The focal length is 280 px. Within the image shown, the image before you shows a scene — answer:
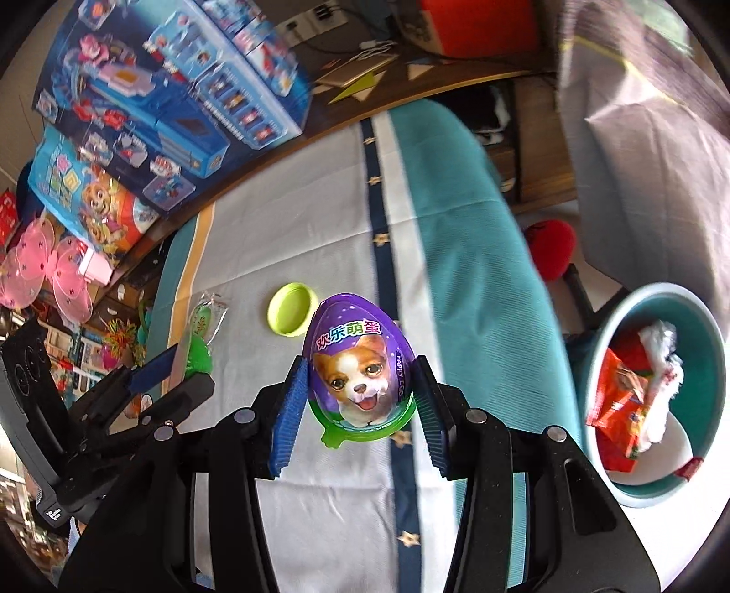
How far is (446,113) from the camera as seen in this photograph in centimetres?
32.9

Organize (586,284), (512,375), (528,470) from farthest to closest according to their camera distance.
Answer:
(586,284) → (512,375) → (528,470)

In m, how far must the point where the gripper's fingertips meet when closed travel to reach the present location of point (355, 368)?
0.023

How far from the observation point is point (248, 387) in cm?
27.3

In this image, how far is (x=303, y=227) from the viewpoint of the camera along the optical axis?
1.095ft

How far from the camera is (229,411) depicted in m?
0.272

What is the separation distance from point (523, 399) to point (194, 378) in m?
0.218

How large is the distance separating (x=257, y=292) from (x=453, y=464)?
1.004 ft

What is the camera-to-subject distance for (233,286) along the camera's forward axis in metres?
0.350

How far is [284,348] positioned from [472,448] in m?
0.235

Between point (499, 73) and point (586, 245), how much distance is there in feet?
1.143

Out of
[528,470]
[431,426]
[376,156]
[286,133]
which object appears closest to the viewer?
[528,470]

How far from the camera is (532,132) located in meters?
0.380

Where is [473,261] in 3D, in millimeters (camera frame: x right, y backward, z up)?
(95, -224, 27)

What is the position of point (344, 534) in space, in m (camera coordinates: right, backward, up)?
(-0.014, -0.172, -0.204)

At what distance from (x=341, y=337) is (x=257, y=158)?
450mm

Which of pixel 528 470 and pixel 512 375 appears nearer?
pixel 528 470

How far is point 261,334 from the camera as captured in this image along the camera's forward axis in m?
0.294

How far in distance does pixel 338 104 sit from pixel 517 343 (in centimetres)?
45.5

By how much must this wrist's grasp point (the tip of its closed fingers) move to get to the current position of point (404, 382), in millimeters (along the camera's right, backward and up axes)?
(17, 17, 0)

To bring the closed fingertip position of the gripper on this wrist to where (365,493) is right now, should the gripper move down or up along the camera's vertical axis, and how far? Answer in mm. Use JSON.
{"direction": "down", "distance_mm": 124}

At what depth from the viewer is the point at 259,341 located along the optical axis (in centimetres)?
29.2

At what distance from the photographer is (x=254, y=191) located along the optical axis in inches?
16.96

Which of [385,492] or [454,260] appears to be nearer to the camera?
[385,492]

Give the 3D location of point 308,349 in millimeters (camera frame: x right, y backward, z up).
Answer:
(-24, -125, -26)

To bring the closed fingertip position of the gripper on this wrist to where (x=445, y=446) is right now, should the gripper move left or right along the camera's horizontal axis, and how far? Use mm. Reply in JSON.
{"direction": "right", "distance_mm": 22}
